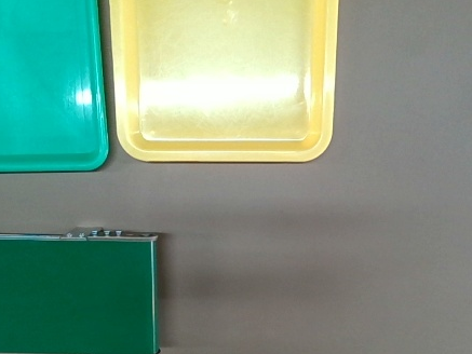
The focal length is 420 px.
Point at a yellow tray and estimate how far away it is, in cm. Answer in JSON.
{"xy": [226, 57], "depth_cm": 51.8}
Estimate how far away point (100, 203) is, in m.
0.558
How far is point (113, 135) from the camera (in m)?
0.538
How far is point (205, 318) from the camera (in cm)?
59.3
